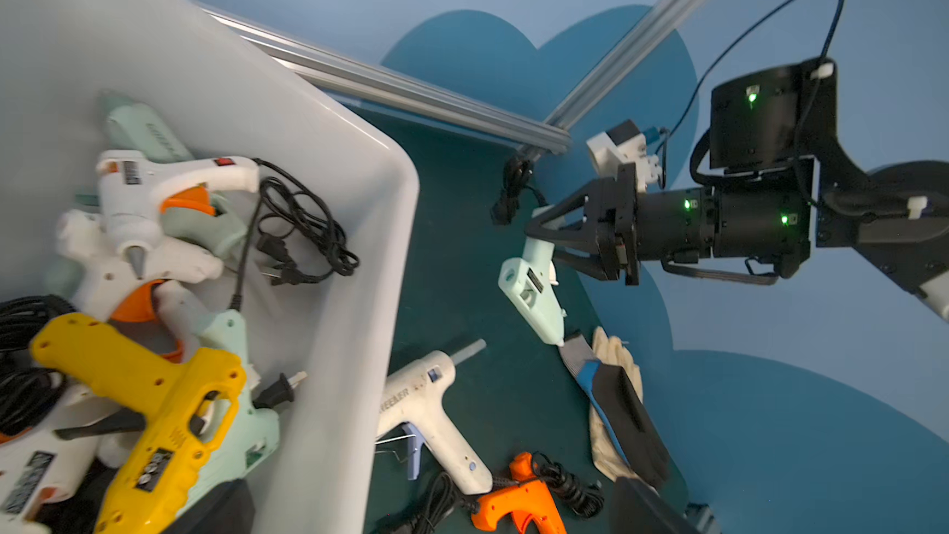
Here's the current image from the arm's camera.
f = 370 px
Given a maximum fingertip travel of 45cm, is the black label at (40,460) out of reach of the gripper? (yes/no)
no
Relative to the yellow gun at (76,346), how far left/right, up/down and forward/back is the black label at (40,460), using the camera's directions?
left 0.2cm, then down 5.2cm, then back 1.8cm
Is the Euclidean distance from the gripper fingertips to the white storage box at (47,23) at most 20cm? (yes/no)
no
